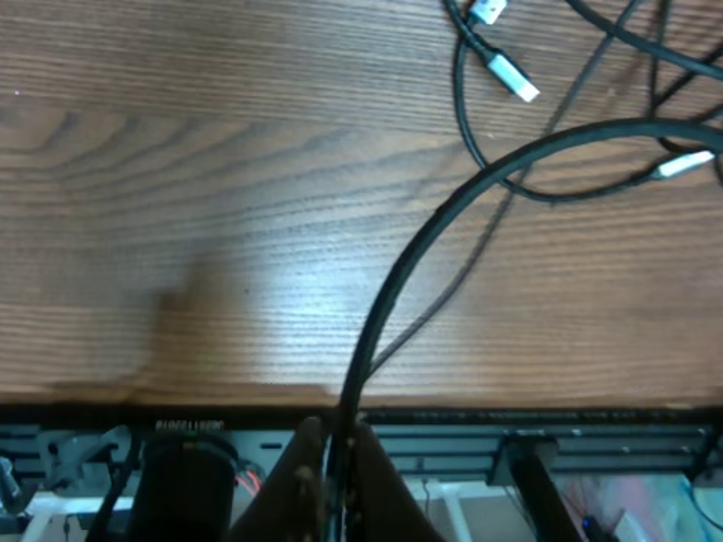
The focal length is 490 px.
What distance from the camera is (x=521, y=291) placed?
33.3cm

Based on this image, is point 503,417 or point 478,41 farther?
point 503,417

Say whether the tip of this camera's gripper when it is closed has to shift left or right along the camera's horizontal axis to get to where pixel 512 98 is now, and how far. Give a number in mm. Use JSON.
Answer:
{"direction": "right", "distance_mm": 87}

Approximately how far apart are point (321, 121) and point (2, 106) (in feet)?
0.535

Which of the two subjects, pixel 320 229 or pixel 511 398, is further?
pixel 511 398

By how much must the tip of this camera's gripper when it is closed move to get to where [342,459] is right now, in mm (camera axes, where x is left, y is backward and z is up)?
(-2, 15, 3)

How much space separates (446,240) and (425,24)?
0.123m

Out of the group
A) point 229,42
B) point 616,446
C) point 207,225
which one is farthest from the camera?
point 616,446

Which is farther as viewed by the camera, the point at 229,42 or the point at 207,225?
the point at 207,225

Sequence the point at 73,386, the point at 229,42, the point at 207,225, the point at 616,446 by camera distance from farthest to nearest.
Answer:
the point at 616,446 > the point at 73,386 > the point at 207,225 > the point at 229,42

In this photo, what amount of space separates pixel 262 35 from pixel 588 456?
1.259 ft

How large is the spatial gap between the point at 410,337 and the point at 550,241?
4.38 inches

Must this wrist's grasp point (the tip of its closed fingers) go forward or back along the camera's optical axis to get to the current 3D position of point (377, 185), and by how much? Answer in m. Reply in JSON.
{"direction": "forward", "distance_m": 0.189}

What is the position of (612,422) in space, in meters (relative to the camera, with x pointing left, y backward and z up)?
(-0.194, -0.385, -0.118)

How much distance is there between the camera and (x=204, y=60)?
9.50 inches

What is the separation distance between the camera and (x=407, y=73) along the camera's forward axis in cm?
25.6

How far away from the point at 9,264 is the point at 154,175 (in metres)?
0.109

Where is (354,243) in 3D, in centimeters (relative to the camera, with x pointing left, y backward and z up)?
(0.5, -30.1, 1.7)

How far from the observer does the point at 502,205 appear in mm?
299

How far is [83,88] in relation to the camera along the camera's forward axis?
24.1cm

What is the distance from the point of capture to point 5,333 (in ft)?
1.000

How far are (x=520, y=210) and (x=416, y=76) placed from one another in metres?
0.104

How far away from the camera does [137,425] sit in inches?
12.58

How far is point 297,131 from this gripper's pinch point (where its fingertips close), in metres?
0.203

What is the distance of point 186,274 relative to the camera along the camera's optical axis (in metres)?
0.299

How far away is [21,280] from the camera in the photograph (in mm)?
288

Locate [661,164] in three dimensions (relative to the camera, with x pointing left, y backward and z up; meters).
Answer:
(-0.179, -0.298, 0.063)
